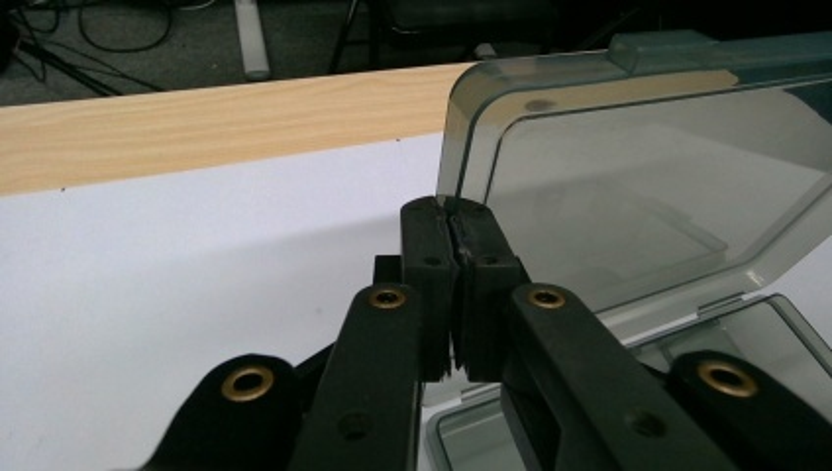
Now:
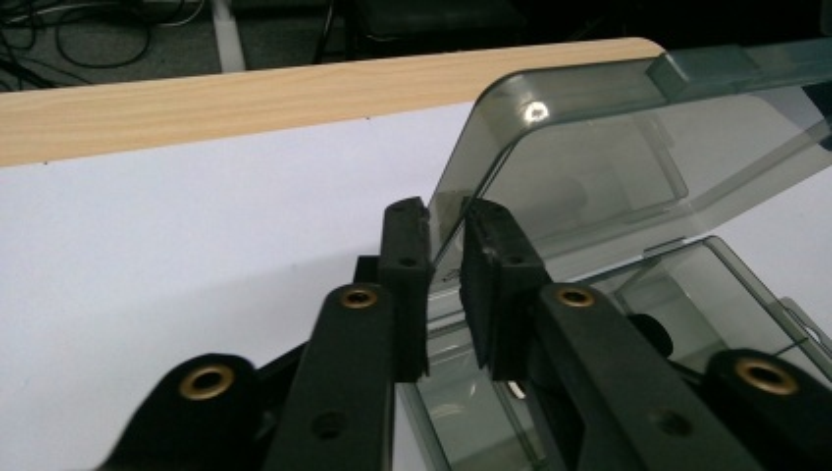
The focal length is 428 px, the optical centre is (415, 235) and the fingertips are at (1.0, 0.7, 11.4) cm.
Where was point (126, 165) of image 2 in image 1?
[145, 193]
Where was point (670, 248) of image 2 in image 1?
[729, 307]
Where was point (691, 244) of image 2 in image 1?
[753, 303]
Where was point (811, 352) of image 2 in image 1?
out of view
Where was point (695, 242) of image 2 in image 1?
[757, 301]
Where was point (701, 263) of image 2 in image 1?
[764, 326]
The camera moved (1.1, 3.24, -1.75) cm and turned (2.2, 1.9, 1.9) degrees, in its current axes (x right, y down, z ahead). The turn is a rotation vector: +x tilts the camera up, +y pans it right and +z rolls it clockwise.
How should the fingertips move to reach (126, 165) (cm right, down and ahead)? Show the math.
In image 1: (145, 193)
Lens distortion: small
Corrected for the turn = (145, 193) rotated by (-2.2, -1.9, -1.9) degrees = (124, 218)
Disparity in y = 218 - 165 = 53 px
Pixels from centre = 218 - 235 = -17 px
Depth = (focal length * move down - pixels from centre * move ahead) / disparity = (428 * 3.24 - (-17) * (-1.75)) / 53 = (1386.72 - 29.75) / 53 = 1356.97 / 53 = 25.6 cm
Right of the camera: about -17.5 cm
Down from the camera: about -4.3 cm
From the fingertips = (right, down, depth) - fingertips = (-17.5, -4.3, 25.6) - (1.0, 0.7, 11.4) = (-18.5, -5.0, 14.2) cm
Is that point where the fingertips would close? no
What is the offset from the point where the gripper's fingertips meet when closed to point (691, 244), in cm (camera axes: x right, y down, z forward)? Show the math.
In image 1: (753, 303)
Lens distortion: small
Corrected for the turn = (753, 303) rotated by (-2.2, -1.9, -1.9) degrees = (735, 307)
Disparity in y = 307 - 244 = 63 px
Pixels from centre = 307 - 235 = 72 px
Depth = (focal length * move down - pixels from centre * move ahead) / disparity = (428 * 3.24 - 72 * (-1.75)) / 63 = (1386.72 - (-126)) / 63 = 1512.72 / 63 = 24.0 cm
Right of the camera: about 15.6 cm
Down from the camera: about 0.5 cm
From the fingertips = (right, down, depth) - fingertips = (15.6, 0.5, 24.0) - (1.0, 0.7, 11.4) = (14.6, -0.2, 12.6) cm
Is that point where the fingertips would close? no
